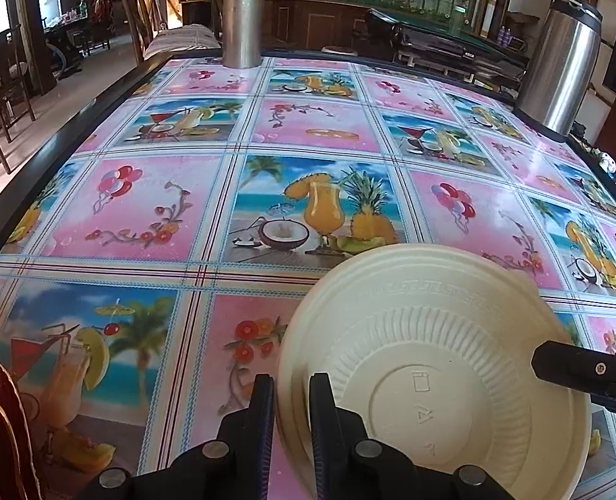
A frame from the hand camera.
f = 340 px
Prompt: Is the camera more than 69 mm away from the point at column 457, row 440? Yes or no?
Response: Yes

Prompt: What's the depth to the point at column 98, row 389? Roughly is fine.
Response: 137 mm

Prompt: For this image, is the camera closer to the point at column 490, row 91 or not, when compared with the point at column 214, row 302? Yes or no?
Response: No

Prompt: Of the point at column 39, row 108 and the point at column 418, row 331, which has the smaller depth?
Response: The point at column 418, row 331

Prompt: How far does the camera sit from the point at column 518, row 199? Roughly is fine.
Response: 303 mm

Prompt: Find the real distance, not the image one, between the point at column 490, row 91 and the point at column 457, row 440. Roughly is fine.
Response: 730 mm

